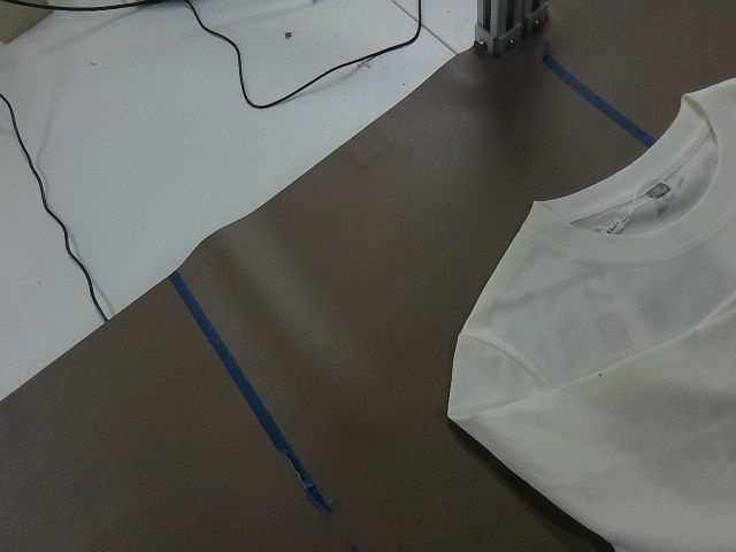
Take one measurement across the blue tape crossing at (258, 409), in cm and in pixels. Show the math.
Actual span ≈ 25.2 cm
Edges: (171, 275), (327, 514)
Span in pixels = √((327 − 171)² + (514 − 275)²) = 285 px
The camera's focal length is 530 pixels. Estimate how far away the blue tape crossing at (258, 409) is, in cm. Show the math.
Depth = focal length × actual span / span in pixels = 530 × 25.2 / 285 = 46.9 cm
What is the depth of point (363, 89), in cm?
66.5
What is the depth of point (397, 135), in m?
0.506
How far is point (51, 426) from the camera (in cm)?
46.5
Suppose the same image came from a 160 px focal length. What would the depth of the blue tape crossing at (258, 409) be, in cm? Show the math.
Depth = focal length × actual span / span in pixels = 160 × 25.2 / 285 = 14.1 cm
